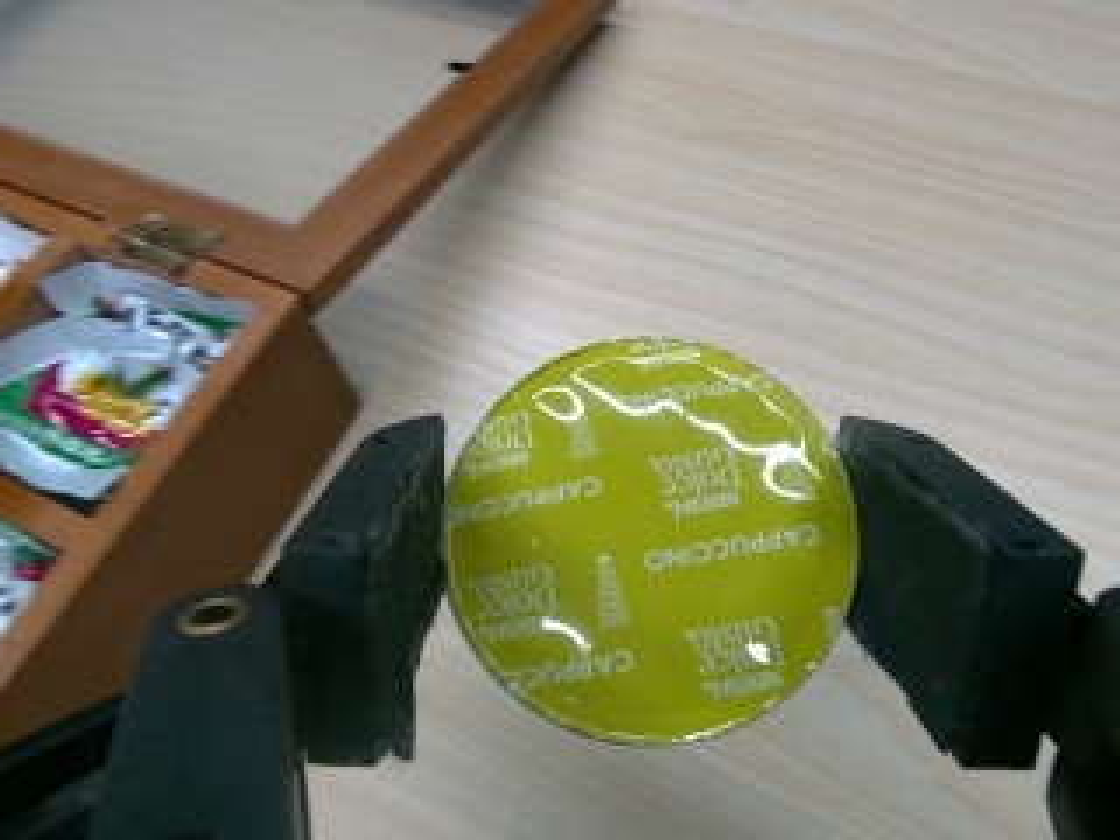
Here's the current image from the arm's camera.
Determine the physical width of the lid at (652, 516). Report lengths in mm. About 48 millimeters
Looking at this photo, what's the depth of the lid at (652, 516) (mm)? About 88 millimeters
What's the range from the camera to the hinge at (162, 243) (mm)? About 186 millimeters
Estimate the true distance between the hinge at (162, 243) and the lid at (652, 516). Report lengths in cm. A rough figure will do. About 16 centimeters
